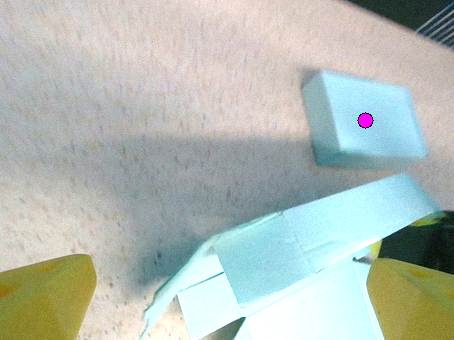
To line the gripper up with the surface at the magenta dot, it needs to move 15.6 centimeters right.
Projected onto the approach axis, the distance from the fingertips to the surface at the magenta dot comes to 24.8 centimeters.
